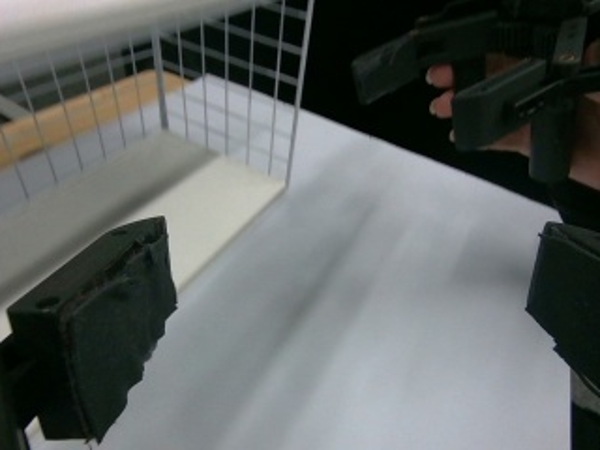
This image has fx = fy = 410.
### Checking: how far is pixel <314, 216> from my camera right now?
38.7 cm

### Camera-to-pixel <413, 98> range?
50.8 cm

### How far away from the viewer does pixel <150, 392> sit?
24.7 cm

